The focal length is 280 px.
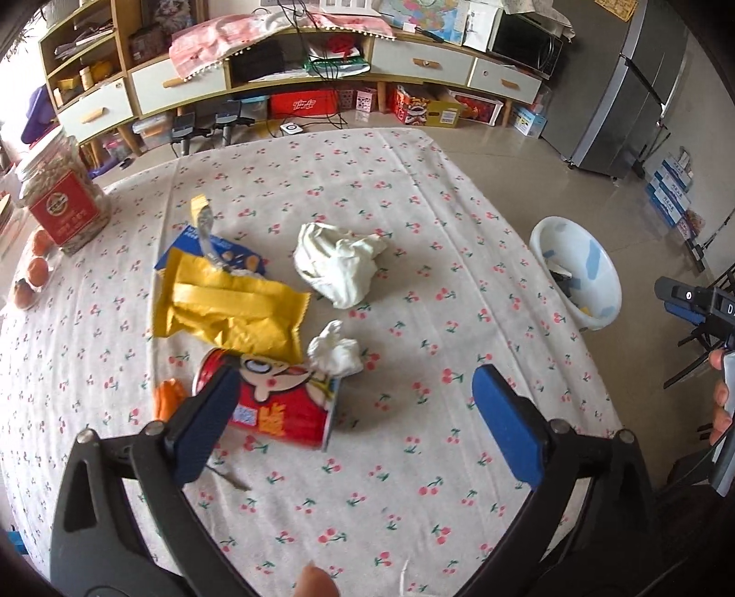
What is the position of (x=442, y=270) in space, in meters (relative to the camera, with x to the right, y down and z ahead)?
(0.082, -0.017, 0.259)

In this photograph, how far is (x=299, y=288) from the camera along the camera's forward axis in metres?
0.237

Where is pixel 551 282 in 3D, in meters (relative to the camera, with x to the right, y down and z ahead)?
(0.236, -0.008, 0.281)

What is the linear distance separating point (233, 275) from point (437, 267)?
0.590 ft

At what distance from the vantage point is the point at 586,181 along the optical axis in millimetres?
1130

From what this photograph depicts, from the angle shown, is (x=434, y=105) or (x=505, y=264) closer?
(x=505, y=264)

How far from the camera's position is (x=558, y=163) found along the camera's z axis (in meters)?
1.153

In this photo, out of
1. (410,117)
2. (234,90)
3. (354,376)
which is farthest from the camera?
(410,117)

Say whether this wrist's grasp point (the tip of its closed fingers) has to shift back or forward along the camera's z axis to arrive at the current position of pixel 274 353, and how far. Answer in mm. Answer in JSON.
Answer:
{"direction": "forward", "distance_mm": 67}

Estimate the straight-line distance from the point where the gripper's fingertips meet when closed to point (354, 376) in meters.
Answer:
0.077

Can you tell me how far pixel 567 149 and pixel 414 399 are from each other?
5.632 feet

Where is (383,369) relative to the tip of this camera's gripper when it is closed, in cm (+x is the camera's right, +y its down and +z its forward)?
(2.1, 2.6, 7.5)

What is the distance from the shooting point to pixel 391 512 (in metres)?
0.149

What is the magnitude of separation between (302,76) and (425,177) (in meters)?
0.861

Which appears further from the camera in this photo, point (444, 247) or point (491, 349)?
point (444, 247)

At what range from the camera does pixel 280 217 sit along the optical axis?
27.7cm

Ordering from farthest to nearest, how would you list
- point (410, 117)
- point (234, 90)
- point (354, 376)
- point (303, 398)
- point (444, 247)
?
point (410, 117) → point (234, 90) → point (444, 247) → point (354, 376) → point (303, 398)

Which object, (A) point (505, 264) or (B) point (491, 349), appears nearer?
(B) point (491, 349)

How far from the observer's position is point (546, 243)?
391 millimetres

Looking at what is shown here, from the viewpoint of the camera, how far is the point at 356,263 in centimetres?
19.0

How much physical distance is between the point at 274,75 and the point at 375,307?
1.066 m

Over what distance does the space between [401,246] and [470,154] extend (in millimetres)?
977

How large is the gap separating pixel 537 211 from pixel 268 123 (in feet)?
3.606

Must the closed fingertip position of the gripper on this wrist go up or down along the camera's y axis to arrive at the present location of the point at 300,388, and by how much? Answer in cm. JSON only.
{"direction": "down", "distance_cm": 2.0}

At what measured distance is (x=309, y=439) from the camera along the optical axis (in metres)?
0.139

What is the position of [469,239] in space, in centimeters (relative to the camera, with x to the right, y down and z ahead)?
(12.1, -5.2, 28.3)

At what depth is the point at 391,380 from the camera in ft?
0.663
